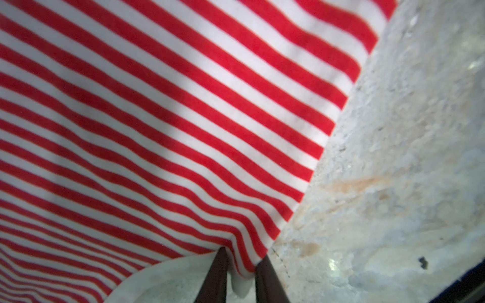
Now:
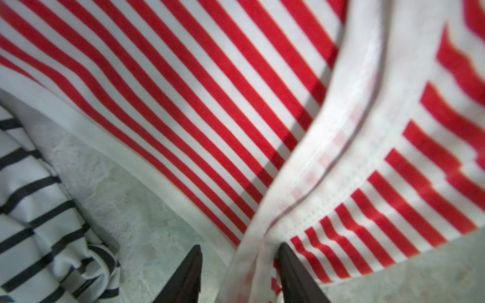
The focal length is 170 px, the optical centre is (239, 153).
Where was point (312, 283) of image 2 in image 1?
on the gripper
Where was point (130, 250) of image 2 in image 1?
out of view
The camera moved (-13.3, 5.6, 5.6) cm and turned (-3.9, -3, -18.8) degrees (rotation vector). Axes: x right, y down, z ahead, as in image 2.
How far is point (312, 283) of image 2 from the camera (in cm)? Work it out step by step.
Same point in image 1: it moves with the camera, so can't triangulate
Estimated depth ≈ 6.6 cm
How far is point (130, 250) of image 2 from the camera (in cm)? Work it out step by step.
Same point in image 1: out of view, so can't triangulate
Estimated depth ≈ 12.0 cm
